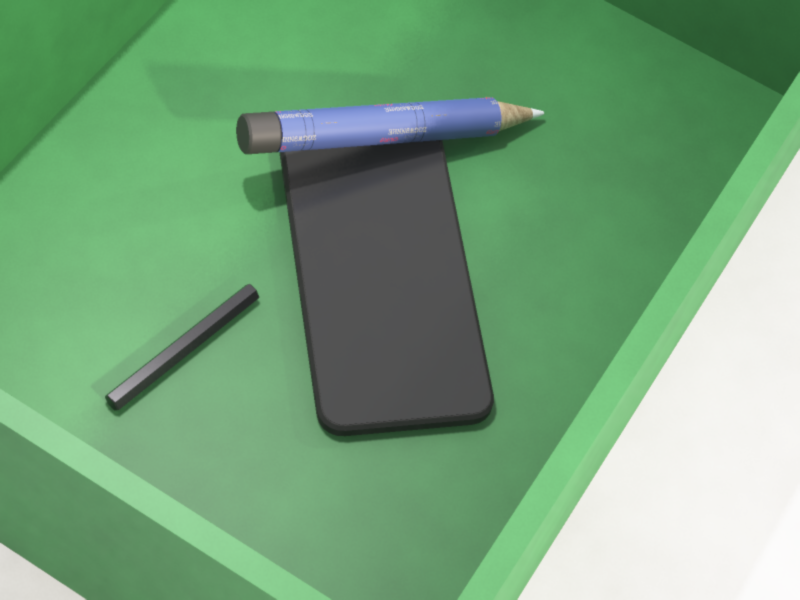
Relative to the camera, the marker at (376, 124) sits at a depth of 73.6 cm.
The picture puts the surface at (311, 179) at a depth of 74.6 cm.
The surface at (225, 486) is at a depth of 67.3 cm.
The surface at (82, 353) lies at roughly 69.8 cm from the camera.
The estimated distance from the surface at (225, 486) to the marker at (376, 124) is 17.5 cm.
